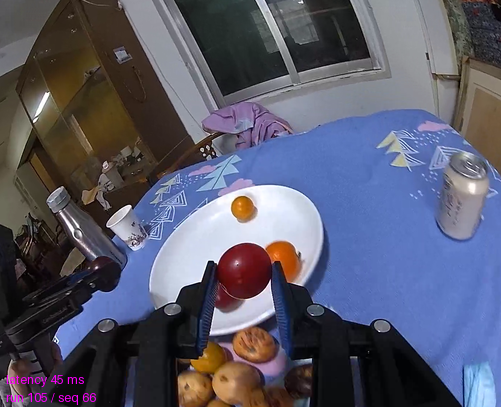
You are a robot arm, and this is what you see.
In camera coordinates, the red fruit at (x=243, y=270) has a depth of 112 mm.
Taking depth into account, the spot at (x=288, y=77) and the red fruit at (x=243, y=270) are 1440 mm apart.
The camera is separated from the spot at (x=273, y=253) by 232 mm.
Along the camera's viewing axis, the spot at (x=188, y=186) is 583 mm out.
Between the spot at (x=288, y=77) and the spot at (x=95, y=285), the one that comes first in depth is the spot at (x=95, y=285).
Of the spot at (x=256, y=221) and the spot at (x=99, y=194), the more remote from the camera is the spot at (x=99, y=194).
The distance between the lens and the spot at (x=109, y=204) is 1342 mm.
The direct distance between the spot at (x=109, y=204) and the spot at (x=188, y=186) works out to 1109 mm.
